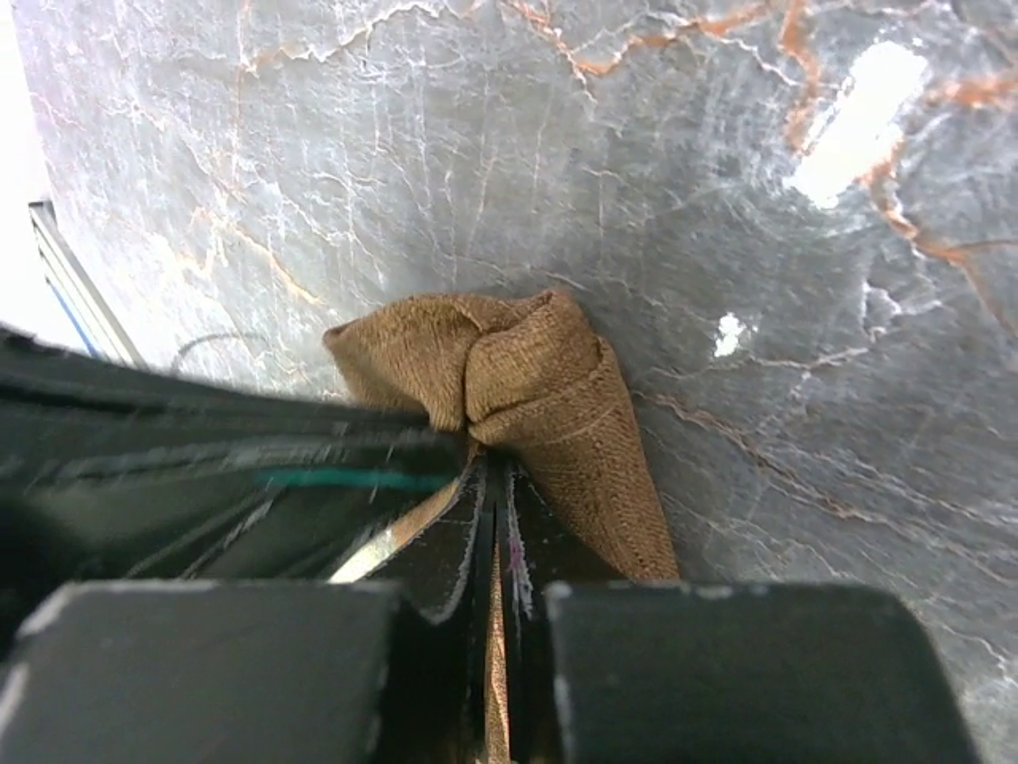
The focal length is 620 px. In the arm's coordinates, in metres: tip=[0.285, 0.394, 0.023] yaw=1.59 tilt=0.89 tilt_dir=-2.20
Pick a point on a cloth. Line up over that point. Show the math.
Cloth: pixel (514, 373)
Spot straight below the gripper: (498, 470)
Gap right in the picture ≈ 0.019 m
Gap up in the picture ≈ 0.034 m
Picture right, in the arm's axes = (cos(yaw), sin(yaw)) = (cos(1.59), sin(1.59)) = (-0.019, 1.000)
Picture up, in the arm's axes = (-sin(yaw), cos(yaw)) = (-1.000, -0.019)
Move = gap right * picture right + gap up * picture up = 0.019 * (-0.019, 1.000) + 0.034 * (-1.000, -0.019) = (-0.034, 0.018) m
Target = tip + move = (0.285, 0.394) + (-0.034, 0.018) = (0.251, 0.412) m
Length of the move = sqrt((-0.034)^2 + 0.018^2) = 0.038 m
Lined up already (within 0.02 m)? 0.038 >= 0.02, so no
